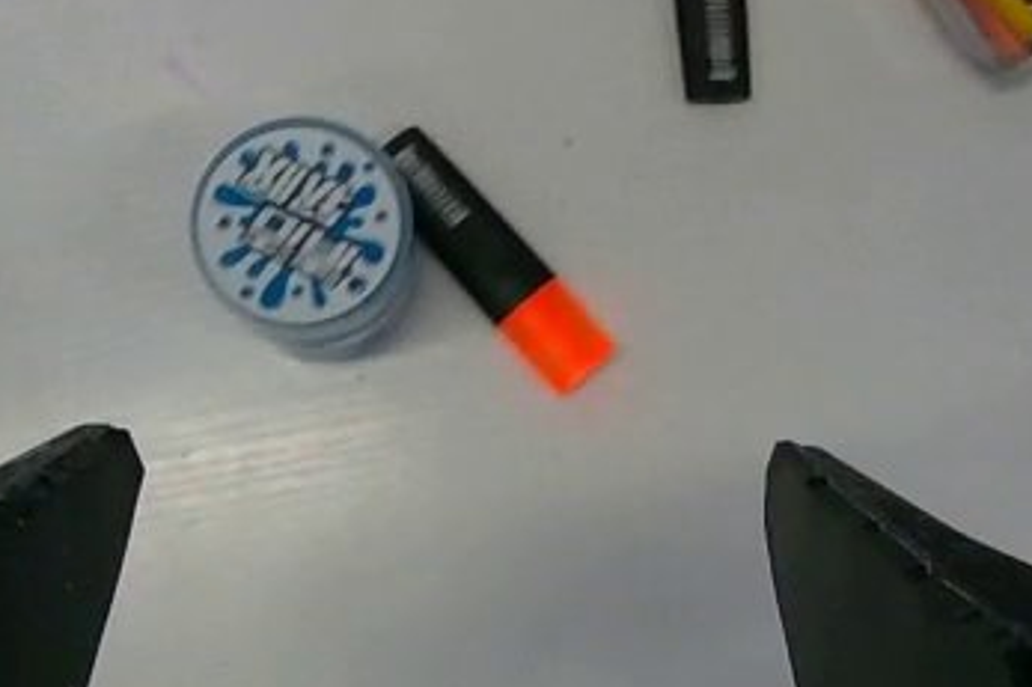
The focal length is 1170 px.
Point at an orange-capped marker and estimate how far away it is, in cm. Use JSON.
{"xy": [486, 257], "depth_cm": 39.3}
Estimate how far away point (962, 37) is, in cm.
42.1
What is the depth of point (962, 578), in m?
0.096
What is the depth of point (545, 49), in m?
0.420
